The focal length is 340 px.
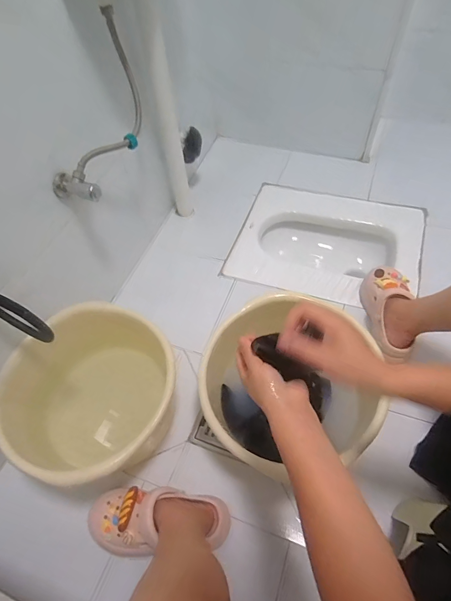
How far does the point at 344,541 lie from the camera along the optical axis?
0.949ft

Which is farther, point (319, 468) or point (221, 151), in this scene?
point (221, 151)

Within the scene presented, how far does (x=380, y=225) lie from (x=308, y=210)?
23.0 cm

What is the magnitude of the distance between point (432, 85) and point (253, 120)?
2.162ft

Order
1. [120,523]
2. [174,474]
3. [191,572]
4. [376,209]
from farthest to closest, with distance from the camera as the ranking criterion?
1. [376,209]
2. [174,474]
3. [120,523]
4. [191,572]

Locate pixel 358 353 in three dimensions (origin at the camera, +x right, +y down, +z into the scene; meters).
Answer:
(0.139, 0.056, 0.351)

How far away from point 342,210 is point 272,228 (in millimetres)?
231

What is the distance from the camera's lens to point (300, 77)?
1279 millimetres

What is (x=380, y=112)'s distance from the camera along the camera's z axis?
1.358m

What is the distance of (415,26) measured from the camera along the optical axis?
1.129 metres

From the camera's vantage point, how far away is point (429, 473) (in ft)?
2.095

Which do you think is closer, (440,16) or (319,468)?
(319,468)

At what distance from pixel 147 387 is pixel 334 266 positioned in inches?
29.03

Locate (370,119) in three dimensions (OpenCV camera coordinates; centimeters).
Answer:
(57.6, -71.6, 138.6)

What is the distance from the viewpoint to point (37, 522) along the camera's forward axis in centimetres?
65.6

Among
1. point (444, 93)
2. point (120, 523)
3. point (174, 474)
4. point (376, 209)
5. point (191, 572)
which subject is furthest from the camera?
point (444, 93)

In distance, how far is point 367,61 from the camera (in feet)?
3.914

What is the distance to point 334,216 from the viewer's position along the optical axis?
3.656 feet

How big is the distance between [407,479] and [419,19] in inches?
52.82

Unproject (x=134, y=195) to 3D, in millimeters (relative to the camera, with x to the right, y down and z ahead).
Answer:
(-254, -290, 971)

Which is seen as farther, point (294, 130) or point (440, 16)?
point (294, 130)

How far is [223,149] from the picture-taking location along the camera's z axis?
1.297 m

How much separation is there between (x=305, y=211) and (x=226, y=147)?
1.386ft
